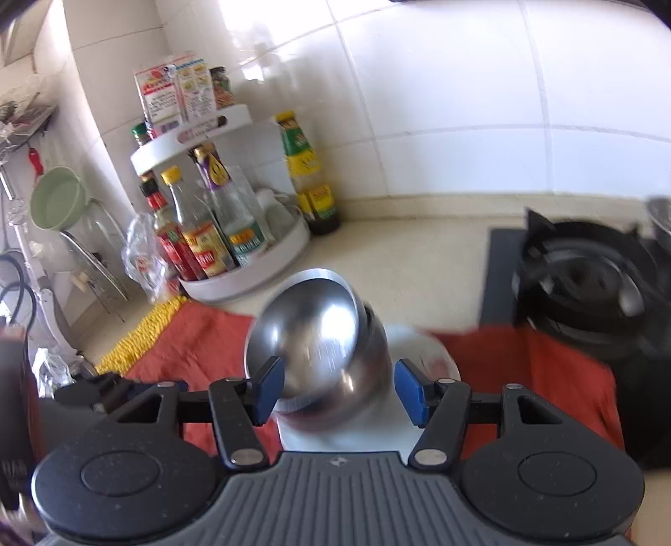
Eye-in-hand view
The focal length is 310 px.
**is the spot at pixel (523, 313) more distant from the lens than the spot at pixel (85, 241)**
no

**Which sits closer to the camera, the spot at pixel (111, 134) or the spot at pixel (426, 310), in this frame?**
the spot at pixel (426, 310)

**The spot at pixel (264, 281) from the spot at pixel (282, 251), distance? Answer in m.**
0.060 m

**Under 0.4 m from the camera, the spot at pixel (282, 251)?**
no

